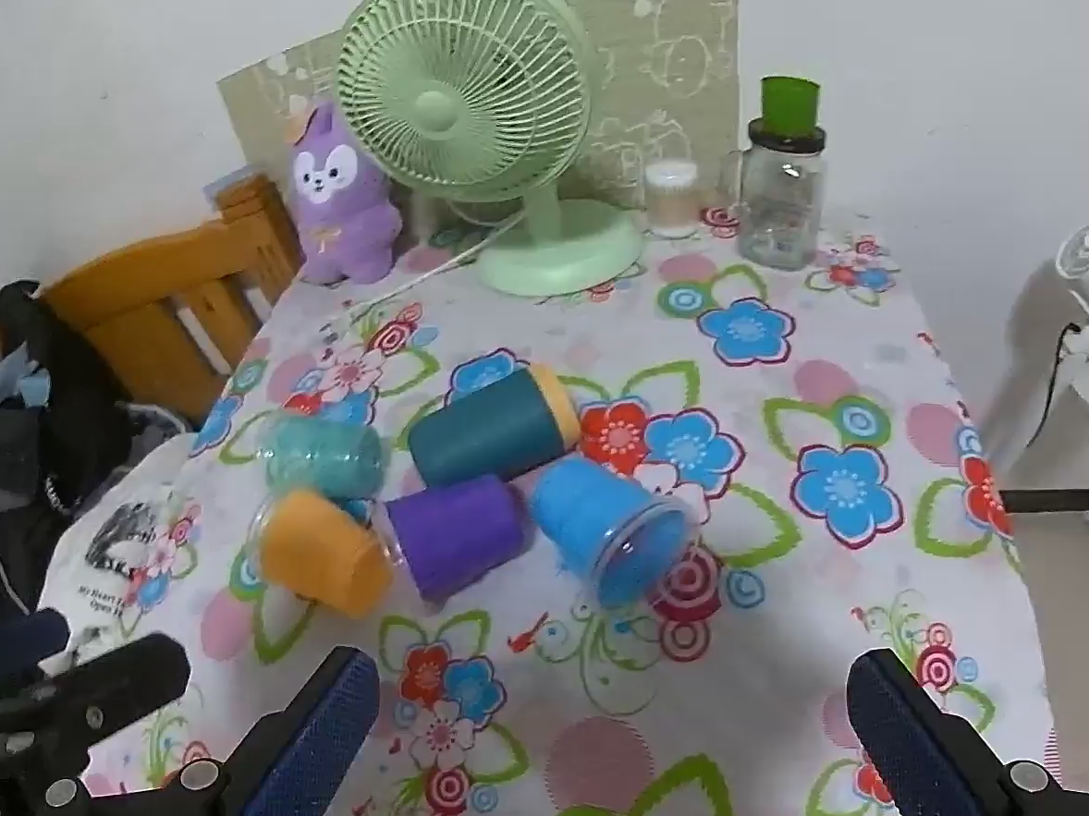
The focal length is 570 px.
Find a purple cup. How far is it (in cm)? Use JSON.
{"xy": [463, 529], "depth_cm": 31.8}
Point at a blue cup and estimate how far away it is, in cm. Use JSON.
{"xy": [622, 537], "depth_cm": 29.3}
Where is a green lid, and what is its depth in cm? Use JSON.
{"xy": [791, 99], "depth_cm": 38.2}
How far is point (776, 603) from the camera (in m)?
0.328
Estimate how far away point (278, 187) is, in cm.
57.0
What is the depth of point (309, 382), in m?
0.496
